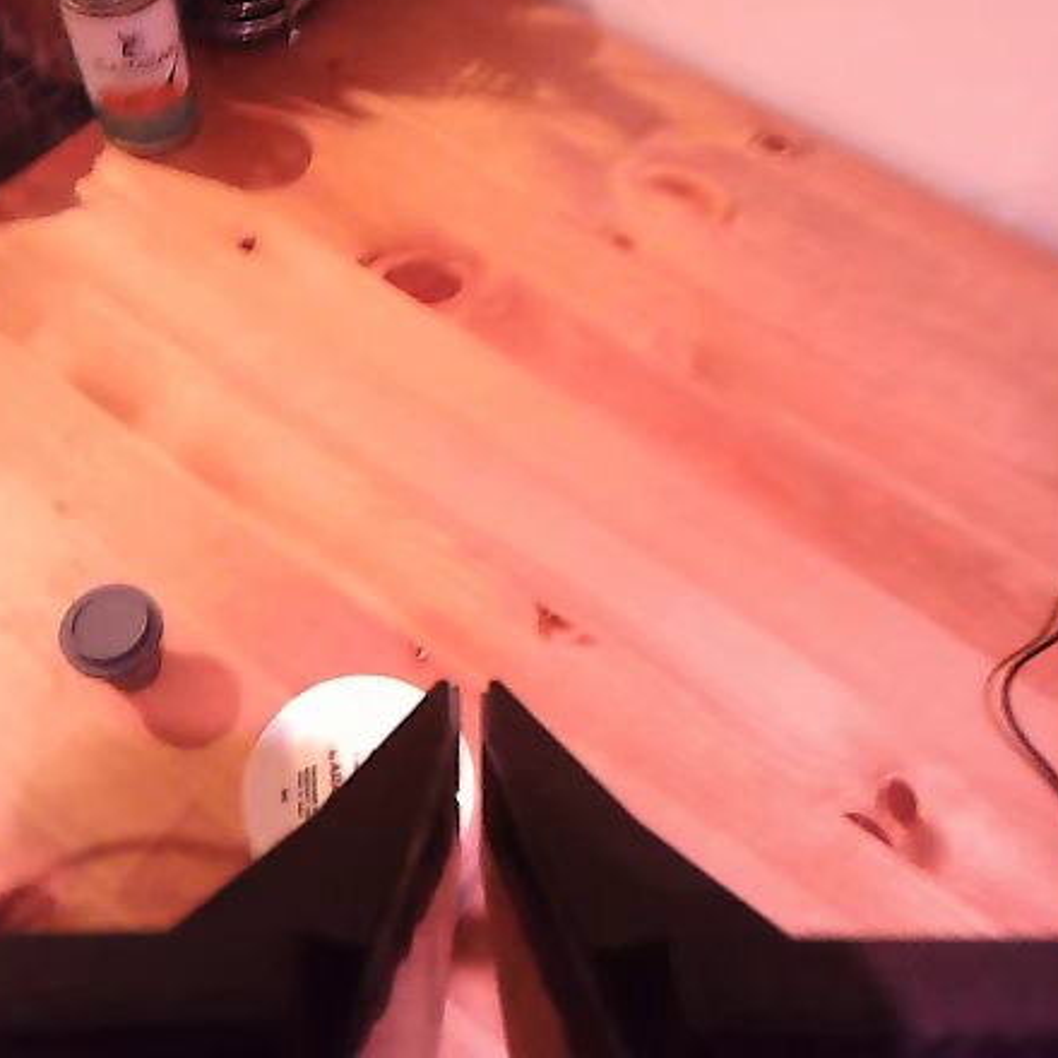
* **the capsule real width:** 36 mm.
* **lens-to-capsule distance:** 399 mm.
